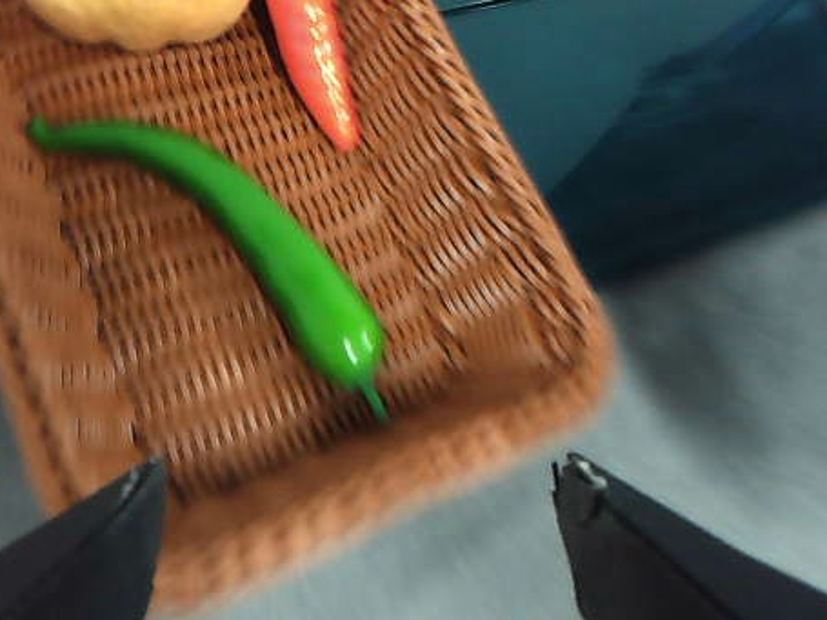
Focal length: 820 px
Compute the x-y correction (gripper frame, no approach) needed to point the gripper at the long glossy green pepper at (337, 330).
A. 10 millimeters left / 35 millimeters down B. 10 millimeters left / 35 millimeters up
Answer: A
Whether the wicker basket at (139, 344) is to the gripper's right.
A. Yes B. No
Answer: B
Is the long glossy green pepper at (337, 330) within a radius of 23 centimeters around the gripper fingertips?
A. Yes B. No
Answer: A
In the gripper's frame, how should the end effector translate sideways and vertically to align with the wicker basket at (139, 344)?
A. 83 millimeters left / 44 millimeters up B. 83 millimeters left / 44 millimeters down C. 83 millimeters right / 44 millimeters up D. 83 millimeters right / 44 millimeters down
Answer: B
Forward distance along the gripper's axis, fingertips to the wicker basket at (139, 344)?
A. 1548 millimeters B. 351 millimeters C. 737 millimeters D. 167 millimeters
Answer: D
